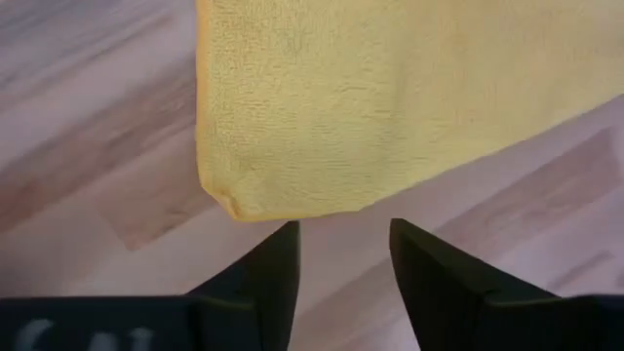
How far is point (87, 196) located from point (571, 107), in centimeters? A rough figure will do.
30 cm

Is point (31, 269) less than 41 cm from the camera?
Yes

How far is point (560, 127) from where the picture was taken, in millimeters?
204 mm

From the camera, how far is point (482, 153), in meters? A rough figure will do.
0.20 m

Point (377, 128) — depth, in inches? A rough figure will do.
7 in

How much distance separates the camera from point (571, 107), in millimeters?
203 mm

